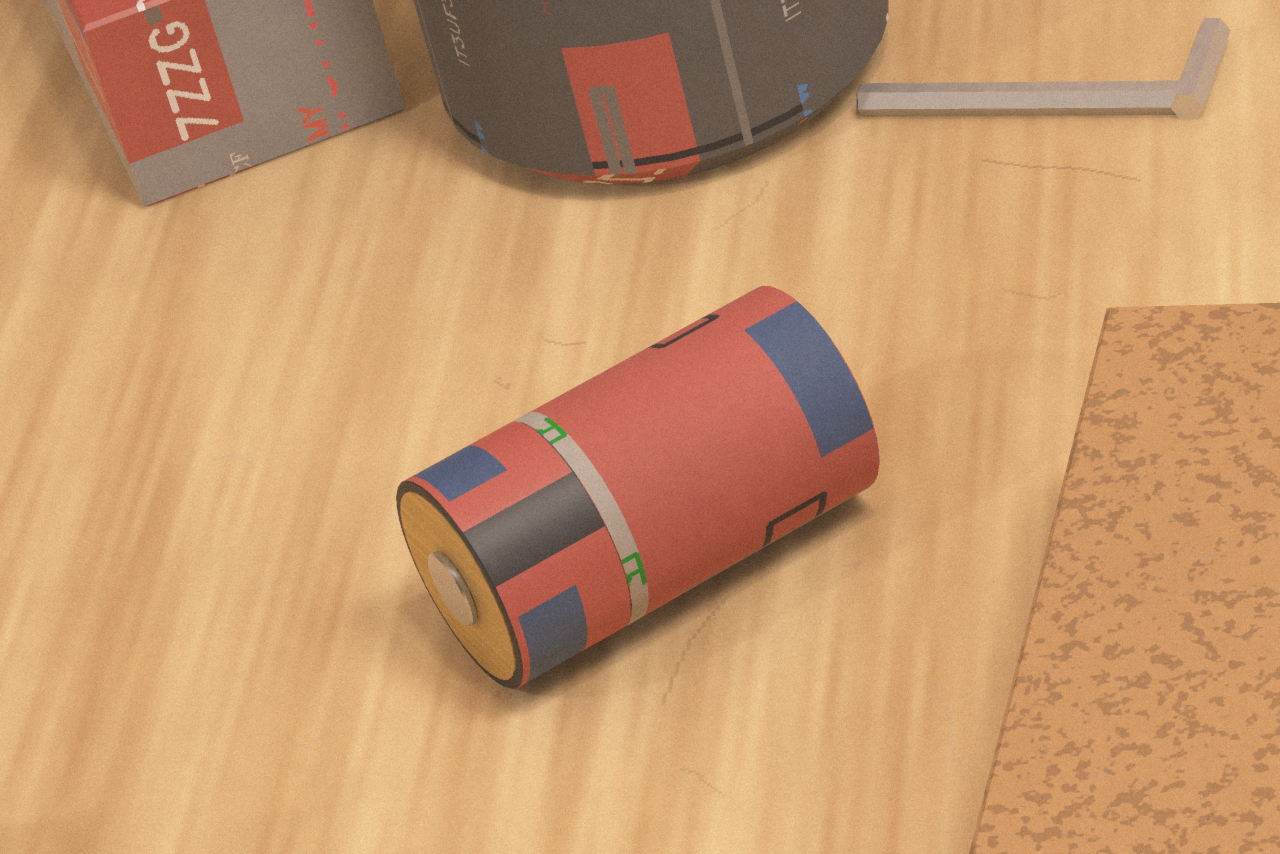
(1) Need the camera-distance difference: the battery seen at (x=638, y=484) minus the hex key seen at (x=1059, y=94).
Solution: around -0.096 meters
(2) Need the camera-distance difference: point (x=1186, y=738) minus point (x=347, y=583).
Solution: around -0.120 meters
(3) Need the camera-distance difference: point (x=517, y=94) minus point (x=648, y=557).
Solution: around 0.097 meters
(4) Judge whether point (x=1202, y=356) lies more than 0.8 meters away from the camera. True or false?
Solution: false
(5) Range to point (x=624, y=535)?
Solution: around 0.563 meters
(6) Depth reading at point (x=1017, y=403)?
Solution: around 0.605 meters
